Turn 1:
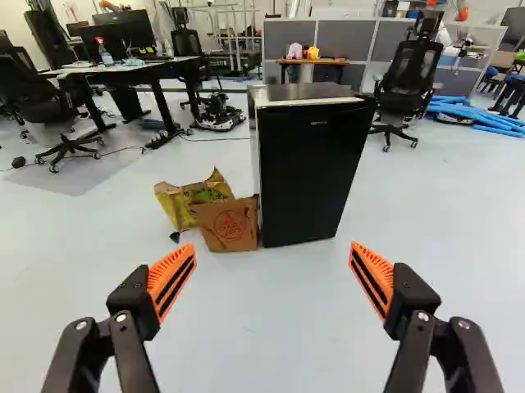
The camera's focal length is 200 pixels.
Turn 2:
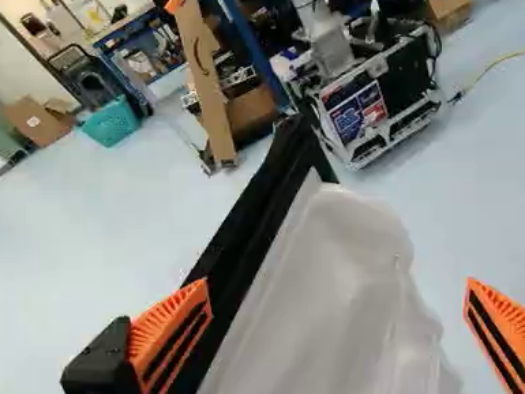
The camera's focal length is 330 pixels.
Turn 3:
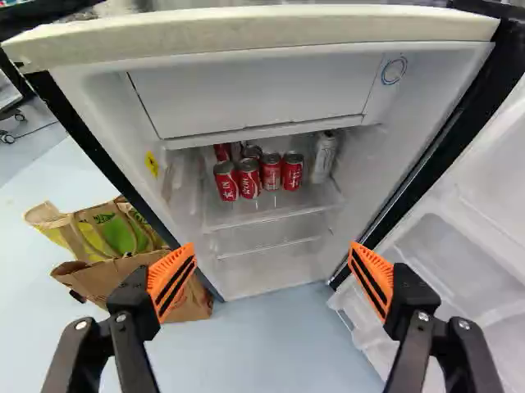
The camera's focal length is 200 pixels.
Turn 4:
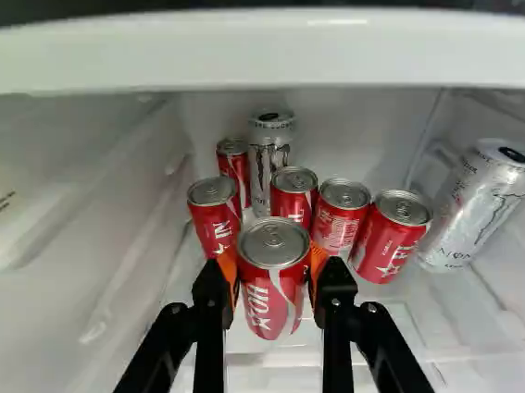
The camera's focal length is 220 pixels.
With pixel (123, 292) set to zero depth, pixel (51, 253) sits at -0.06 metres.
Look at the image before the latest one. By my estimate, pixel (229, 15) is 0.14 metres from the camera.
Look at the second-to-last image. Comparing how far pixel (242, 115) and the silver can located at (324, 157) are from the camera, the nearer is pixel (242, 115).
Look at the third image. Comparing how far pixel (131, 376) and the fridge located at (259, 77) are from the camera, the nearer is pixel (131, 376).
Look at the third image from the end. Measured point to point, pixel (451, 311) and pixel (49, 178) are 4.62 metres apart.
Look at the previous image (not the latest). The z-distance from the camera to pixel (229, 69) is 0.22 metres.
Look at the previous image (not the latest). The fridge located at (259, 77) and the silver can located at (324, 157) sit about 0.31 metres from each other.
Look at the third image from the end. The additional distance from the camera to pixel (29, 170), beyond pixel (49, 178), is 0.84 metres.
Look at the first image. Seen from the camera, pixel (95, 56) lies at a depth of 2.07 metres.
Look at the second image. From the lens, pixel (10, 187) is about 5.01 metres away.
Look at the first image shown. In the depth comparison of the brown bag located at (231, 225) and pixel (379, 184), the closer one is the brown bag located at (231, 225).
